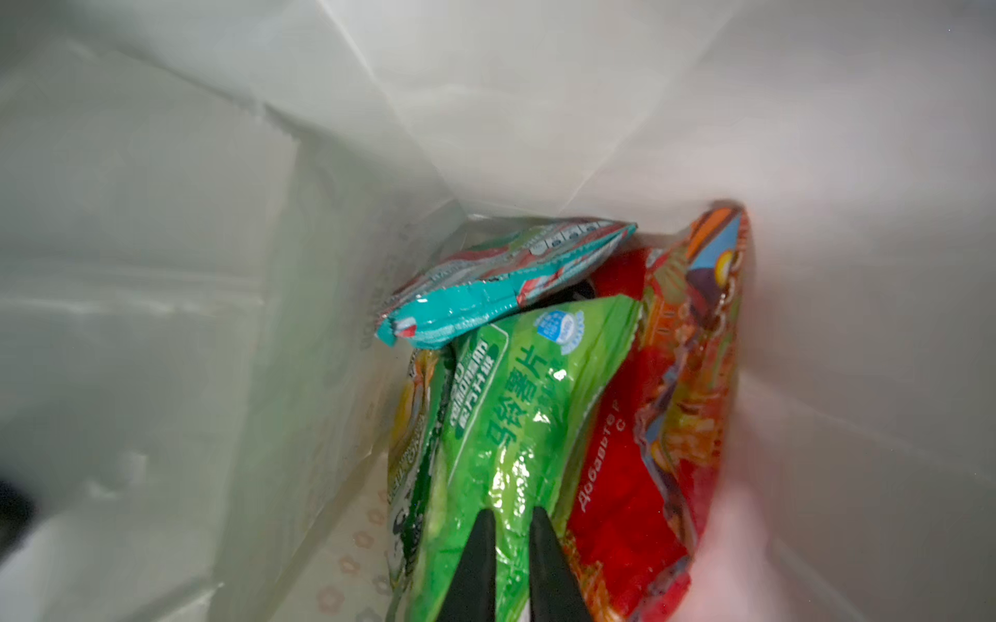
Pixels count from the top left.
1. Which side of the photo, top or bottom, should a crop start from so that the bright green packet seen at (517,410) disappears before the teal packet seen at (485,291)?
bottom
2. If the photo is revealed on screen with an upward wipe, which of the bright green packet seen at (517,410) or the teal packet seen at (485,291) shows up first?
the bright green packet
